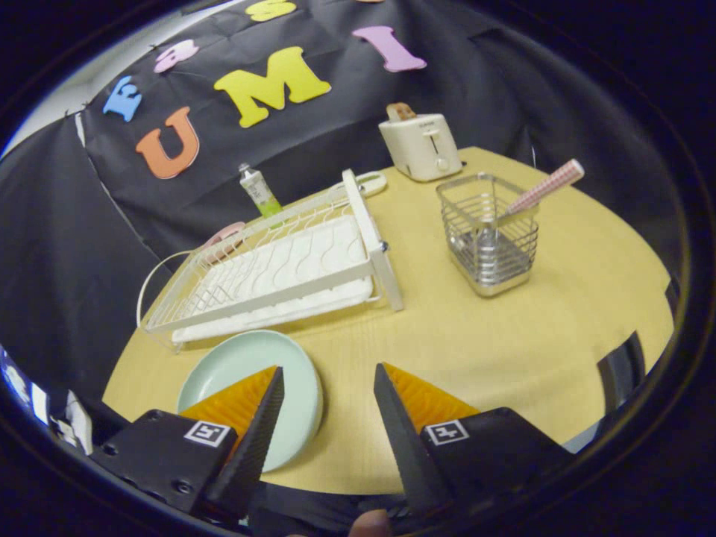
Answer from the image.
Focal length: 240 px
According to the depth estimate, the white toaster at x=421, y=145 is 0.41 meters from the camera.
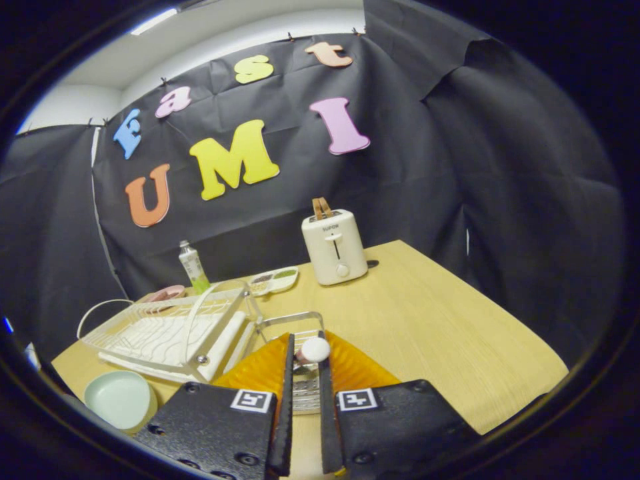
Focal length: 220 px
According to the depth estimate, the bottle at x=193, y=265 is 0.54 meters from the camera.
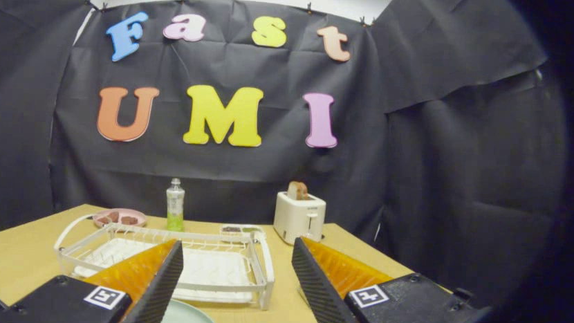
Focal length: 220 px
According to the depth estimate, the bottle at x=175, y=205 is 0.65 meters from the camera.
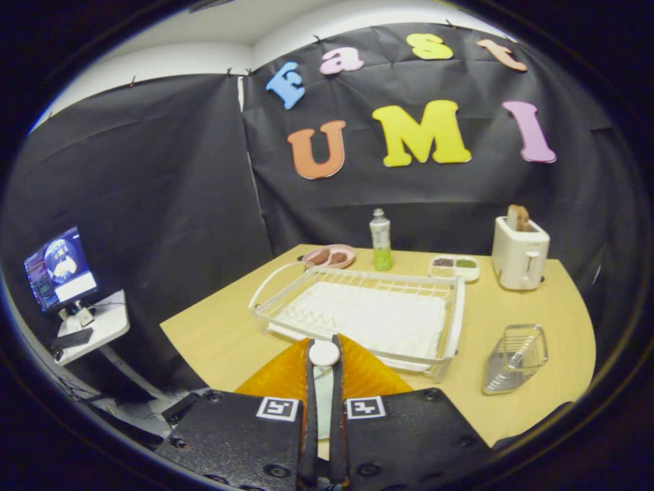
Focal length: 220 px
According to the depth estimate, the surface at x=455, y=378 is 0.23 meters from the camera.
